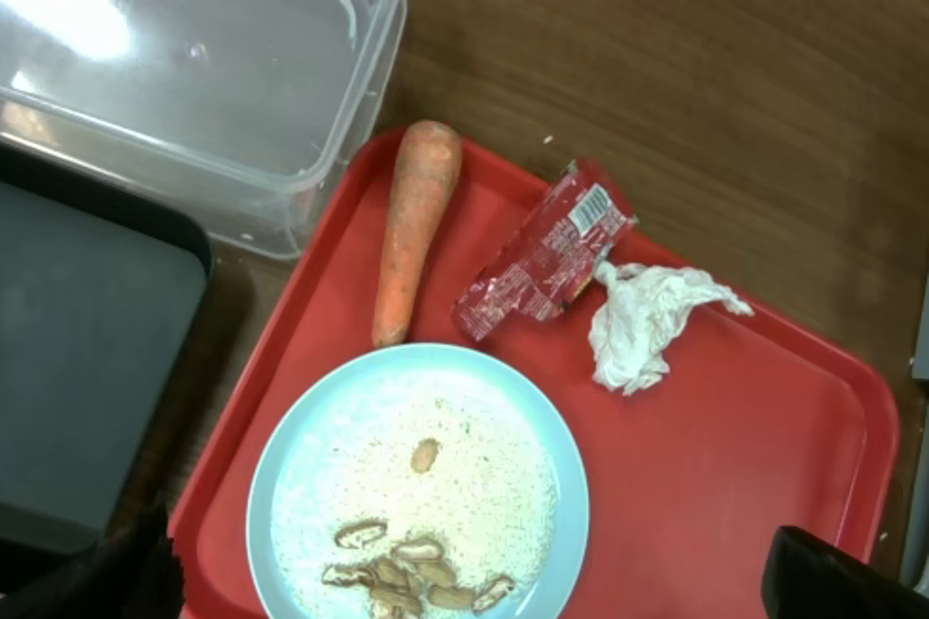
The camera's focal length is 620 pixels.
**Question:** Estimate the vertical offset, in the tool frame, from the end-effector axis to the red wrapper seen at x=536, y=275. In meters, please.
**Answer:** 0.049m down

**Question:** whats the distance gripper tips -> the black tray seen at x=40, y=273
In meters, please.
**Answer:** 0.315m

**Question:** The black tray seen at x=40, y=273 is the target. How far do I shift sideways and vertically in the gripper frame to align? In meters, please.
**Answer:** 0.220m to the left, then 0.033m down

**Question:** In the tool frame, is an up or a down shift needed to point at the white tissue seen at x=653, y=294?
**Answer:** down

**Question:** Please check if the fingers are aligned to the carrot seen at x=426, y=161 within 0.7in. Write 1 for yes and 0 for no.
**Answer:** 0

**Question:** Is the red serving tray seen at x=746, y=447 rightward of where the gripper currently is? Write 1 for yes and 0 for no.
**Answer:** 1

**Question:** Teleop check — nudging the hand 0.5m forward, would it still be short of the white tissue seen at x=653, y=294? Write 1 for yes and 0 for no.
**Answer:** 0

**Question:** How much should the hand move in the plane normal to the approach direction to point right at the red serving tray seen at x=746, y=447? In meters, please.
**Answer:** 0.182m to the right, then 0.168m down

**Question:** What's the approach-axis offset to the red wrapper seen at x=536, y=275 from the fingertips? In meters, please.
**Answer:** 0.264m

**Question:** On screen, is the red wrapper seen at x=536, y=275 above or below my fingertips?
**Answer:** above

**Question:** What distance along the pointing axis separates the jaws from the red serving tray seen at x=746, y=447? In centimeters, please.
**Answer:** 26.3cm

